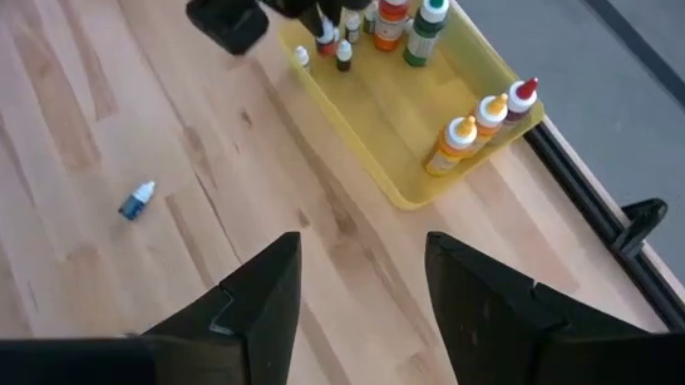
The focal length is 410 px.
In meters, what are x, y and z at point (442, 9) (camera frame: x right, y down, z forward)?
(0.104, -0.192, 0.424)

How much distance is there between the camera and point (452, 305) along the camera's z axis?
0.315 feet

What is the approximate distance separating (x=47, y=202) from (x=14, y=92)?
15.8 cm

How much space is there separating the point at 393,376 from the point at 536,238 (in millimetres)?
217

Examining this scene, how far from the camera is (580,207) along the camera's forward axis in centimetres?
46.5

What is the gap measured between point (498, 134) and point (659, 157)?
1357 mm

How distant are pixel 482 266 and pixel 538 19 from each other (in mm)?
1783

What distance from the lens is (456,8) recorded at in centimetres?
54.5

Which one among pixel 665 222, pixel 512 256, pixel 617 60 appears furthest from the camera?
pixel 617 60

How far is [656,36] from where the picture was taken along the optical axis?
5.117 feet

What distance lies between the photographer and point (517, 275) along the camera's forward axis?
8.3 cm

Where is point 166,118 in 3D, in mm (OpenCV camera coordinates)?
(-214, -90, 487)

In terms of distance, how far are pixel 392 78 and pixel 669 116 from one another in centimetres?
147.0

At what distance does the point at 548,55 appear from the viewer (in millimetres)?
1522

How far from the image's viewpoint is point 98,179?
18.29 inches

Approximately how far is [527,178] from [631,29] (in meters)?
1.534

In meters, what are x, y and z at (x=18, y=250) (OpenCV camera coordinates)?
(-0.360, 0.064, 0.441)

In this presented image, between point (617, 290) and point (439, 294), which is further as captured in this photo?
point (617, 290)

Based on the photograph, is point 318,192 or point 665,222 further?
point 665,222

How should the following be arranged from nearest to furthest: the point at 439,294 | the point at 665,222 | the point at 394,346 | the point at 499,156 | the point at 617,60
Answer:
the point at 439,294 < the point at 394,346 < the point at 499,156 < the point at 665,222 < the point at 617,60

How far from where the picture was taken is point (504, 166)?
48.2 centimetres

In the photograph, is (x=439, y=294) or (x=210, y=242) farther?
(x=210, y=242)

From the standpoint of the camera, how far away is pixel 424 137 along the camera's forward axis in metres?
0.489
